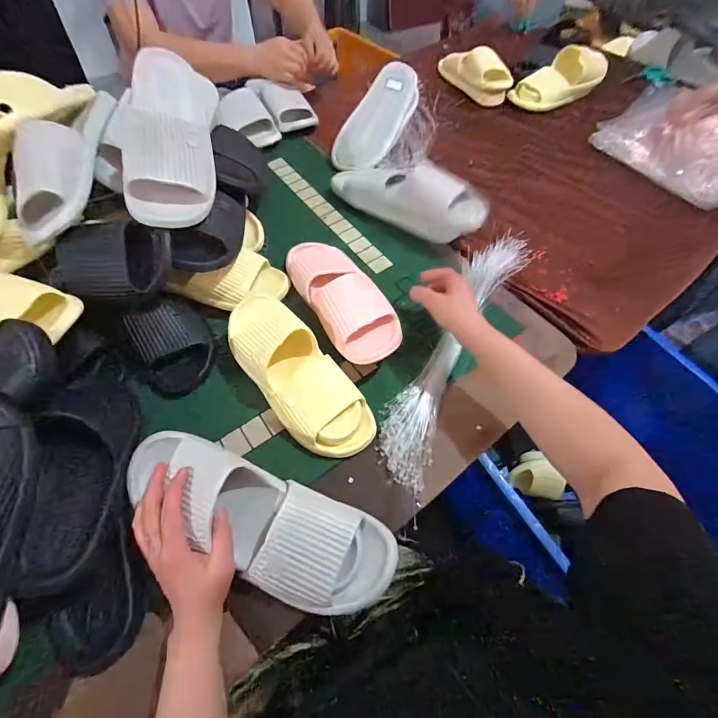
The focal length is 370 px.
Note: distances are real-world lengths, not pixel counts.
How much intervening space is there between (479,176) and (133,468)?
0.82 metres

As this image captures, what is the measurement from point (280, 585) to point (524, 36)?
1522mm

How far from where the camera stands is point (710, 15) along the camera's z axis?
1169mm

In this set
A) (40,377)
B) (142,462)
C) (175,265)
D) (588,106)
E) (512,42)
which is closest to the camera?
(40,377)

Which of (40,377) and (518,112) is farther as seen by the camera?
(518,112)

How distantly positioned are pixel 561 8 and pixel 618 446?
182.0cm

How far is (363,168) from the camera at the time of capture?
2.543 ft

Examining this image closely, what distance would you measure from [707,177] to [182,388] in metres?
1.06

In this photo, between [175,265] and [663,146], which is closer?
[175,265]

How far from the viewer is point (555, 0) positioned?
1.40m

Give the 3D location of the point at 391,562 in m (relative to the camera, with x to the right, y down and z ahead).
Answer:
(0.037, 0.227, 0.415)

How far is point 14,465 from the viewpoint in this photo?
0.36 metres

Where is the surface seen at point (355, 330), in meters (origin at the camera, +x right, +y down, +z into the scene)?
(-0.005, -0.039, 0.505)

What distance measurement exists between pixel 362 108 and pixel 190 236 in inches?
21.26

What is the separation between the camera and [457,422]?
0.52 metres

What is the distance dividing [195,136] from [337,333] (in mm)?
328

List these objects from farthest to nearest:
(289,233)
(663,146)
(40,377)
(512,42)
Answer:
(512,42), (663,146), (289,233), (40,377)

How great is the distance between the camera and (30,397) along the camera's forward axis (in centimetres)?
38.1

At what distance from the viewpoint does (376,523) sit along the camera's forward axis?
17.24 inches

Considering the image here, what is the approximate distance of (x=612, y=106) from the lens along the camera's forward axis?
0.91m

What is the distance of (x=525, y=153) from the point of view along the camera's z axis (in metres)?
0.81

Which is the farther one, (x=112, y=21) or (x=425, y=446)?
(x=112, y=21)

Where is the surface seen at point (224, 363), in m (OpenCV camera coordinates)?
(-0.209, 0.007, 0.577)
